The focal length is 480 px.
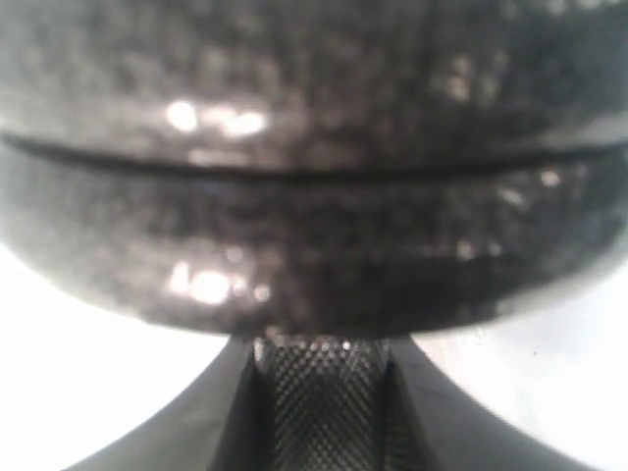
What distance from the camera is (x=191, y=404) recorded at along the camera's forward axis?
0.075m

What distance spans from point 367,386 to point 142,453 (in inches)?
1.53

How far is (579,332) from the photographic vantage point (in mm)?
186

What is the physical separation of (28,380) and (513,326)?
0.237m

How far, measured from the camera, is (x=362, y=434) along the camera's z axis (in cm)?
8.6

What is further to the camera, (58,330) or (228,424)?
(58,330)

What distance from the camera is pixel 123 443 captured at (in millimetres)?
65

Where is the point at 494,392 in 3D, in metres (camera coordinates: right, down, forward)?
(0.071, 0.070, 0.192)

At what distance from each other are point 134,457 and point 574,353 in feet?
0.576

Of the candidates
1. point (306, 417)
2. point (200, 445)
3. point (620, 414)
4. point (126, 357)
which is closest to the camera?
point (200, 445)

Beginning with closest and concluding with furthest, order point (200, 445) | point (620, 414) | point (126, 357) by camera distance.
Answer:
point (200, 445) → point (620, 414) → point (126, 357)

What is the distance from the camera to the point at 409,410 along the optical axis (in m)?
0.074

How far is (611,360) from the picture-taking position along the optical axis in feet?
0.596

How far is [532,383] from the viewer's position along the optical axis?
18.8 cm

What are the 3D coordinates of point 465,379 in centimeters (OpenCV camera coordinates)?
(6.1, 6.6, 19.5)

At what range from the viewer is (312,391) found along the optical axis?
83 millimetres

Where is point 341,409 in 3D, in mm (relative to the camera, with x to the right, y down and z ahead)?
(5, 34, 84)

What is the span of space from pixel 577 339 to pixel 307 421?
0.474 feet

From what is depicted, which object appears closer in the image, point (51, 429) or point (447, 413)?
point (447, 413)

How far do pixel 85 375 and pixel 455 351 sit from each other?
0.584ft

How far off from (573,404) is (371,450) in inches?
5.23

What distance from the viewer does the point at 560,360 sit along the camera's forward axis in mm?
187

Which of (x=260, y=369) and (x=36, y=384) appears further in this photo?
(x=36, y=384)
